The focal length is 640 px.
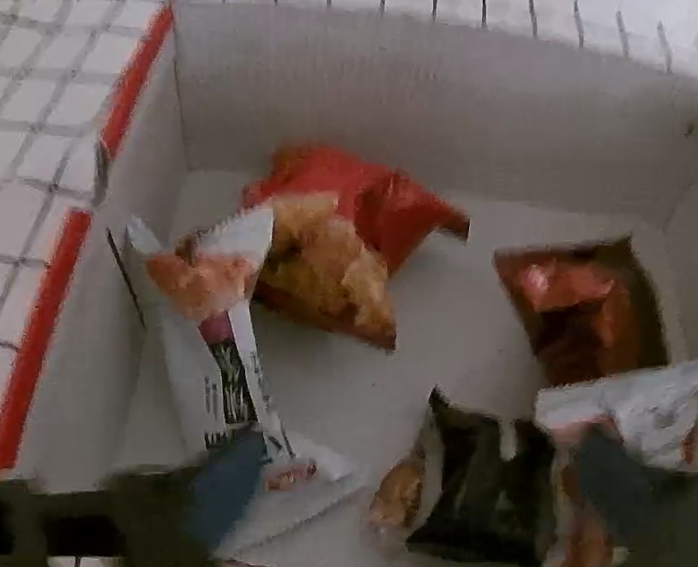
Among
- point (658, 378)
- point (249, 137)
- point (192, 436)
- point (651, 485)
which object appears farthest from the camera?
point (249, 137)

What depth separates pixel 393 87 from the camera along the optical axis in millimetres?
271

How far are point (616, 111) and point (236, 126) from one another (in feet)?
0.578

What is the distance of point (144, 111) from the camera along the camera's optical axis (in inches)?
8.99

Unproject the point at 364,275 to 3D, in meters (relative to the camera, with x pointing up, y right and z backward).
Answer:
(0.003, 0.005, -0.232)

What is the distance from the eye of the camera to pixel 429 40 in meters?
0.252

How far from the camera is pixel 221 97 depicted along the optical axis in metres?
0.279

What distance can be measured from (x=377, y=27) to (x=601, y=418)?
17.4 cm

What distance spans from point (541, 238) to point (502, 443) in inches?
4.91

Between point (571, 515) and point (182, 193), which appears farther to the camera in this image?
point (182, 193)

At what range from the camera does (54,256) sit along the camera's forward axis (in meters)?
0.175

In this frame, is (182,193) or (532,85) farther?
(182,193)

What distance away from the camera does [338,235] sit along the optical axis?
234 millimetres

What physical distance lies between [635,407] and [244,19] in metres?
0.212

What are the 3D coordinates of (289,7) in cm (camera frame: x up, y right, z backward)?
(11.2, -2.6, -24.5)

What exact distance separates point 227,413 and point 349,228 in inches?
3.10

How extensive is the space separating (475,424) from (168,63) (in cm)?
19.1

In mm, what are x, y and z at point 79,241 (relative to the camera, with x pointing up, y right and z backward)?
(13, -82, -183)

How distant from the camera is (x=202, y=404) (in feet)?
0.731

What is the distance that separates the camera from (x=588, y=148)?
0.942 feet

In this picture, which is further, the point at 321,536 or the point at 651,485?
the point at 321,536

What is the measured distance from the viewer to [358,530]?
0.234 m

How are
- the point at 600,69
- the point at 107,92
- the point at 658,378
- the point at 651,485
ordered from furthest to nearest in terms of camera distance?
the point at 107,92 → the point at 600,69 → the point at 658,378 → the point at 651,485
